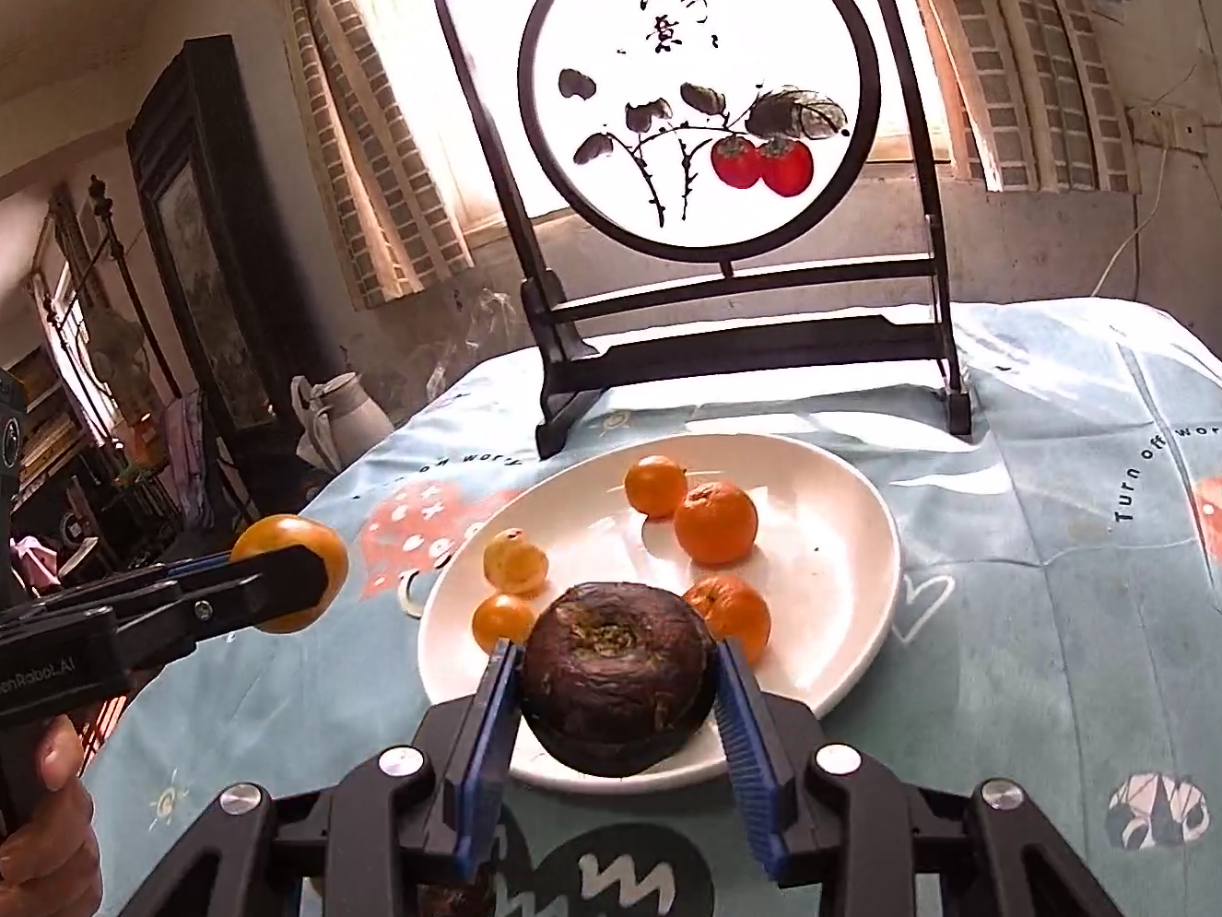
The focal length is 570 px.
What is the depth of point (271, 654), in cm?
35.1
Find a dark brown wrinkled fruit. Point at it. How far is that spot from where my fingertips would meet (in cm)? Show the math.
Where the fingertips would meet: at (627, 666), depth ≈ 12.9 cm
Dark brown wrinkled fruit: at (616, 679), depth ≈ 10.3 cm
Ahead = object depth - fingertip depth = 10.3 - 12.9 = -2.6 cm
Right of the fingertips ≈ -0.2 cm
Down from the fingertips ≈ -0.5 cm
Total distance = sqrt(ahead^2 + right^2 + down^2) = sqrt((-2.6)^2 + (-0.2)^2 + (-0.5)^2) = 2.7 cm
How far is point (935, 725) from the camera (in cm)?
19.3
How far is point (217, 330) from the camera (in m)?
1.342
